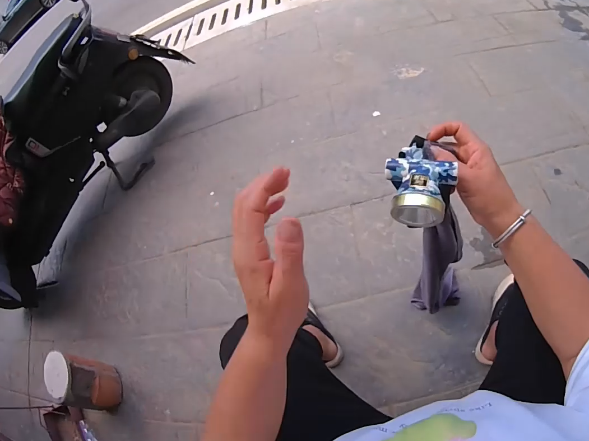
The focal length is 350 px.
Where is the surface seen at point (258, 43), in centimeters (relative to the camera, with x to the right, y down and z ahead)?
(-23.1, -95.0, 170.9)

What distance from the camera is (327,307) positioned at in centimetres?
91.2

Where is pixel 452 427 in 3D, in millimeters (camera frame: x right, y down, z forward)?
(151, 223, 287)

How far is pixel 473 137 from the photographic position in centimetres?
32.1

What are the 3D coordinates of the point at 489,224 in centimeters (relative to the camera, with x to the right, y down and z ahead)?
(20.3, 0.7, 32.2)

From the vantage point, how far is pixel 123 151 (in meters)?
1.557

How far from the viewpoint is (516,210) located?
30.1 centimetres

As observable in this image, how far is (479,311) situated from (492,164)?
61.2 centimetres

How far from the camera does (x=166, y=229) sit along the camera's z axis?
1294 mm

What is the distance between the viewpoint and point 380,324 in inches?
33.47

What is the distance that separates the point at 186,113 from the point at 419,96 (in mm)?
1059

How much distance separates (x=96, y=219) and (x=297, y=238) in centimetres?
149.1

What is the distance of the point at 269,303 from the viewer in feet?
0.856

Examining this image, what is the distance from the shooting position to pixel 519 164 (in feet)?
2.964

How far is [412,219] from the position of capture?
306mm
